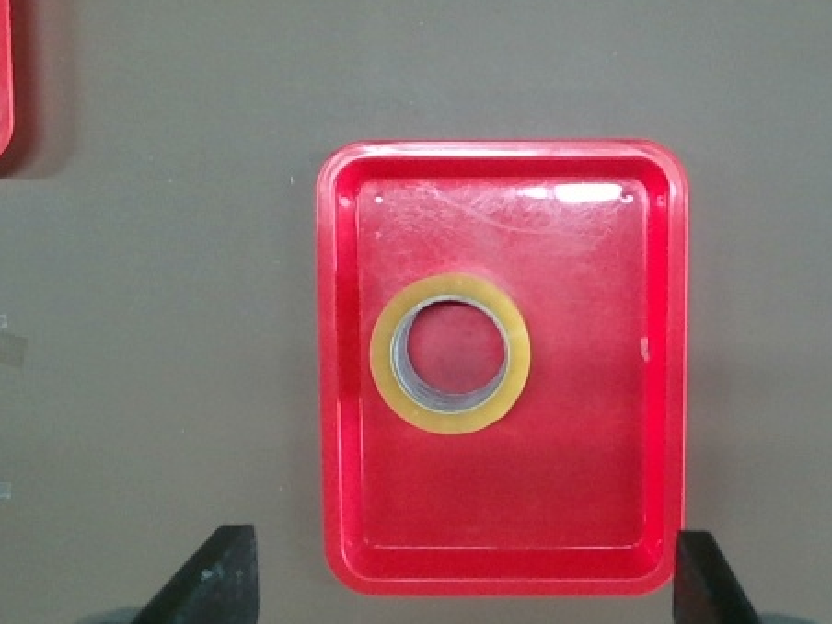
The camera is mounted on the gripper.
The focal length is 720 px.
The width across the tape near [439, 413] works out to 11.0 cm.
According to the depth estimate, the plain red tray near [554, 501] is 55.3 cm from the camera.
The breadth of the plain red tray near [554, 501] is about 26.8 cm.
